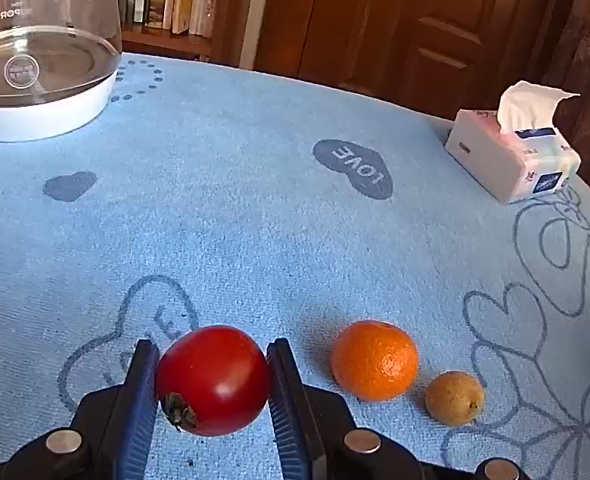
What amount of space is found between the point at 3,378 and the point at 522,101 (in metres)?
0.446

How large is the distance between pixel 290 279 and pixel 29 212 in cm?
15.0

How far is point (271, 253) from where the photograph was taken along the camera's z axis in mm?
259

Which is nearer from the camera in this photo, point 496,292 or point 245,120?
point 496,292

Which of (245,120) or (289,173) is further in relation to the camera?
(245,120)

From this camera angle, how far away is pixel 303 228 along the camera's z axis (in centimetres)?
28.3

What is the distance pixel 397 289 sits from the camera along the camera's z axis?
10.41 inches

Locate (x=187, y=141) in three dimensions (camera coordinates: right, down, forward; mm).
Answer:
(-77, -72, 326)

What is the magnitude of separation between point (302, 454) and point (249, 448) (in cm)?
10.9

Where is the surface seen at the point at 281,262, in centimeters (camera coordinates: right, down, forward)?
(-0.7, 1.2, 25.6)

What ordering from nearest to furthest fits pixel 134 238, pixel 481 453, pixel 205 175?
pixel 481 453
pixel 134 238
pixel 205 175

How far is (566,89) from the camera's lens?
35.99 inches

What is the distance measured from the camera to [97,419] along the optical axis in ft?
0.267

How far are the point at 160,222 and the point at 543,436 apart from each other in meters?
0.246

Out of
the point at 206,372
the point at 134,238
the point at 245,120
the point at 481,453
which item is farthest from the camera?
the point at 245,120

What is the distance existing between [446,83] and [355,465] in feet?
4.285

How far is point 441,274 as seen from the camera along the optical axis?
0.937 ft

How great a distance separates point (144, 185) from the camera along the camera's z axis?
0.274 metres

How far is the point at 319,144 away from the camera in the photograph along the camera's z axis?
1.233ft

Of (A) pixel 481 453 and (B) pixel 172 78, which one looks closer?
(A) pixel 481 453

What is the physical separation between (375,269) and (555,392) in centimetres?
13.6

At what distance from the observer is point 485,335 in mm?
256

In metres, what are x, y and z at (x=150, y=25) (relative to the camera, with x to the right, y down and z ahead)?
(-0.355, -0.555, 1.064)
